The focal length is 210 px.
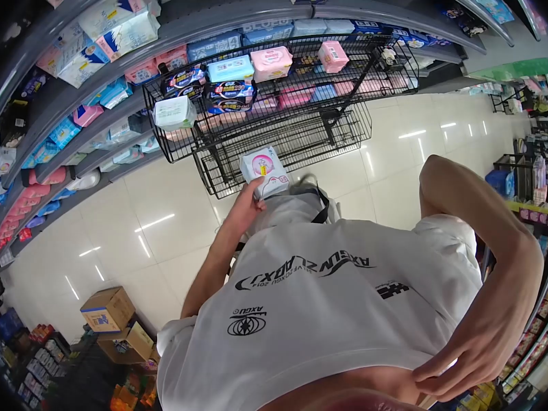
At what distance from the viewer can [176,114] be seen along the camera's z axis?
0.455 m

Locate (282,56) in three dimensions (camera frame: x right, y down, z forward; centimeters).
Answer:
(2.0, -40.3, 46.6)

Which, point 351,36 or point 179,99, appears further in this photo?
point 351,36

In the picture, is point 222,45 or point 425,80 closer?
point 222,45

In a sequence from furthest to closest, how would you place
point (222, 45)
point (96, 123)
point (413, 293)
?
point (96, 123)
point (222, 45)
point (413, 293)

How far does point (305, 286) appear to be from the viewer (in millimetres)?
255

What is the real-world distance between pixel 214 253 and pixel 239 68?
0.462m

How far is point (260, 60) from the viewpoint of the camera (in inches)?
18.30

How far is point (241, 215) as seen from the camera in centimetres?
45.8

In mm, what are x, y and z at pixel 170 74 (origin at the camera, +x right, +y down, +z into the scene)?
(-284, -356, 441)

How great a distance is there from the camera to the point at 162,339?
0.270 meters

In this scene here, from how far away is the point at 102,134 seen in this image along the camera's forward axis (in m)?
0.667

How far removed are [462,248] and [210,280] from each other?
1.523ft

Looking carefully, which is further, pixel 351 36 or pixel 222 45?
pixel 351 36

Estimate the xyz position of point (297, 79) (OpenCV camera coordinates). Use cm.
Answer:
(13.6, -76.6, 111.7)

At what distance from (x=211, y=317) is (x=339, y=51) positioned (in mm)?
736

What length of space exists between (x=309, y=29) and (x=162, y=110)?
49.8 centimetres

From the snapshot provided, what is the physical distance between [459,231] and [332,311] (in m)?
0.199

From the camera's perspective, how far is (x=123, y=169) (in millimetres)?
1187

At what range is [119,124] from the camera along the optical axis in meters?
0.677

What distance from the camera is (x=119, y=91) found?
0.430 metres

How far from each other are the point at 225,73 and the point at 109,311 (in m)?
1.838

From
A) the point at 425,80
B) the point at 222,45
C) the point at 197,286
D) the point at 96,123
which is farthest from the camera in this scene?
the point at 425,80
